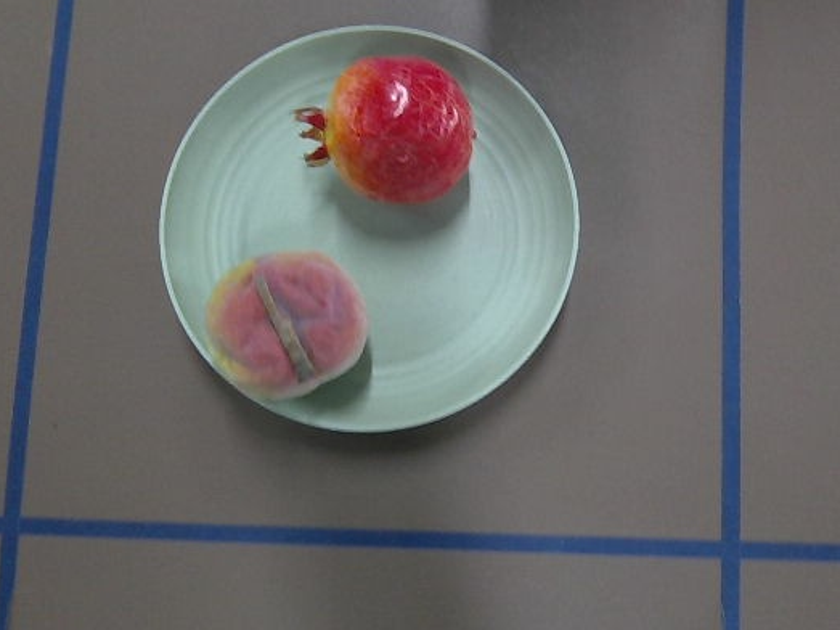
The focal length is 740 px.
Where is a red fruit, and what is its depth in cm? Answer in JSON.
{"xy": [395, 132], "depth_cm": 37.0}
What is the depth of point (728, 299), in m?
0.424
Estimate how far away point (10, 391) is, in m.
0.427
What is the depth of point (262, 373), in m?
0.350
